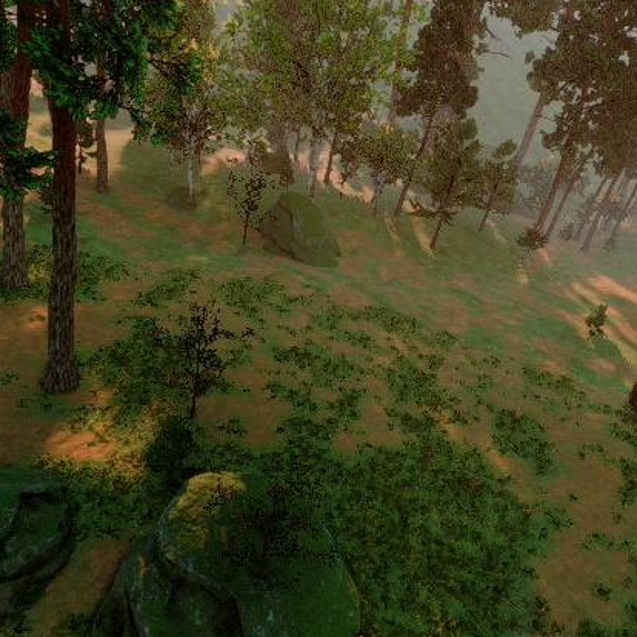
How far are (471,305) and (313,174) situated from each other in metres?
20.4

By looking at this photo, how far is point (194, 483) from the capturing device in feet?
52.1

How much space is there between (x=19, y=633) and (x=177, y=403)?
10826 mm

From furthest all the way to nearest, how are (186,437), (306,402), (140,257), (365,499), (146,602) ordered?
(140,257), (306,402), (365,499), (186,437), (146,602)

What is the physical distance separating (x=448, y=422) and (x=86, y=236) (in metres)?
30.6

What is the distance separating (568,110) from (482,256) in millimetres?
19061

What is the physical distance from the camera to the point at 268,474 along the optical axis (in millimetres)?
20974

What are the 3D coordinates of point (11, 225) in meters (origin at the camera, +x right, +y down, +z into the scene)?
(-15.97, -4.85, 28.27)

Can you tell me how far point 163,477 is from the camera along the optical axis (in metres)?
19.9

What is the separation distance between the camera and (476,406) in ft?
96.3

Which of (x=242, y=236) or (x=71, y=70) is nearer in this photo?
(x=71, y=70)

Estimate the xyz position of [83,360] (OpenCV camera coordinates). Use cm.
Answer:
(-1139, 214, 2583)

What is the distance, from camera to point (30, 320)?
27632mm

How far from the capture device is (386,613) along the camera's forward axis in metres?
16.3

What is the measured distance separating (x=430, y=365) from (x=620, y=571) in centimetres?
1627

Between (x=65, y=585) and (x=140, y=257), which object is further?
(x=140, y=257)

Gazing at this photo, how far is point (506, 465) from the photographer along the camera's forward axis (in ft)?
81.2

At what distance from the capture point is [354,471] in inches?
870

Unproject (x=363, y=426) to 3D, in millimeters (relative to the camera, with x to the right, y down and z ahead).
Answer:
(2452, 5650, 25248)

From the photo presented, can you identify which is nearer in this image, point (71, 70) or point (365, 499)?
point (71, 70)

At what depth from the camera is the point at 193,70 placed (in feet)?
47.3

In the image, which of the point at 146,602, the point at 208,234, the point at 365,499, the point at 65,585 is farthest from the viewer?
the point at 208,234

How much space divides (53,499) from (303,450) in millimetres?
9672
